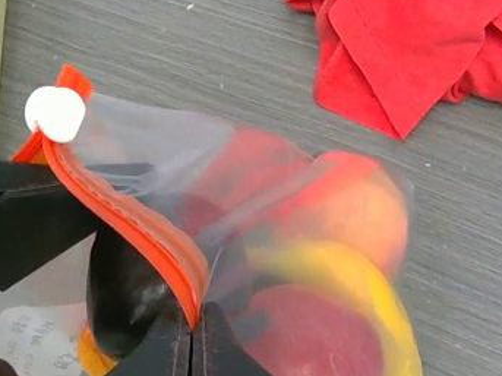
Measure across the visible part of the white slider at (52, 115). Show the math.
Real size ≈ 1.4 cm
Endpoints: (44, 133), (65, 88)
Size in pixels = √((65 - 44)² + (133 - 88)²) = 50 px
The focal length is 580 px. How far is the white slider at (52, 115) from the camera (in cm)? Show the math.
Depth = focal length · real size / size in pixels = 580 · 1.4 / 50 = 16.2 cm
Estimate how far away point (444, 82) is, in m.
0.36
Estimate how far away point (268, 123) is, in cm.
40.7
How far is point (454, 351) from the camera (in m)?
0.35
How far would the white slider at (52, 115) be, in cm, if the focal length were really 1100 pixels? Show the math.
Depth = focal length · real size / size in pixels = 1100 · 1.4 / 50 = 30.8 cm
